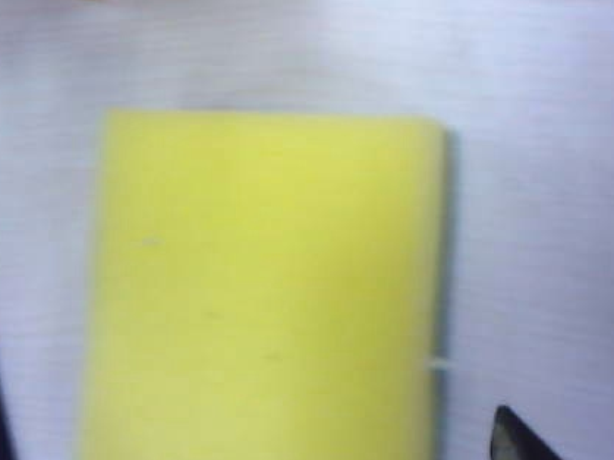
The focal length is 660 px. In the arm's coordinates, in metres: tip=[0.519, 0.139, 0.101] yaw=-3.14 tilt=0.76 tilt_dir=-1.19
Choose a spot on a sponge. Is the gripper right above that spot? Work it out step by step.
Sponge: pixel (261, 314)
Spot straight below the gripper: (287, 387)
Offset right in the picture ~ -0.005 m
Offset up in the picture ~ 0.013 m
Picture right, in the arm's axes = (cos(yaw), sin(yaw)) = (cos(-3.14), sin(-3.14)) = (-1.000, -0.002)
Picture up, in the arm's axes = (-sin(yaw), cos(yaw)) = (0.002, -1.000)
Move = offset right * picture right + offset up * picture up = -0.005 * (-1.000, -0.002) + 0.013 * (0.002, -1.000) = (0.005, -0.013) m
Goal = tip + move = (0.519, 0.139) + (0.005, -0.013) = (0.524, 0.126) m
Distance to move = sqrt(0.005**2 + (-0.013)**2) = 0.014 m
Lined up (within 0.02 m)? 0.014 < 0.02, so yes
